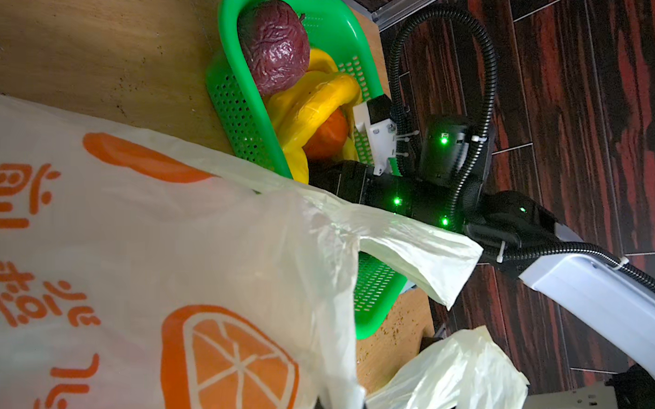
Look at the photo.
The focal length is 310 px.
Of the wrinkled dark purple fruit at [274, 51] and the spot at [434, 100], which is a longer way from the camera? -> Out of the wrinkled dark purple fruit at [274, 51] and the spot at [434, 100], the one further from the camera is the spot at [434, 100].
What is the distance between the camera and the bananas at [311, 107] (inches)? -> Seen from the camera, the bananas at [311, 107] lies at a depth of 13.4 inches.
How much more depth does the spot at [420, 94] have than the spot at [620, 162] (inches)? -> Relative to the camera, the spot at [420, 94] is deeper than the spot at [620, 162] by 8.0 inches.
What distance is the spot at [605, 121] from the camera at (inches)? -> The camera depth at the spot at [605, 121] is 21.6 inches.
what is distance of the spot at [254, 118] to the camera
I need it in inches. -> Relative to the camera, the spot at [254, 118] sits at a depth of 11.3 inches.
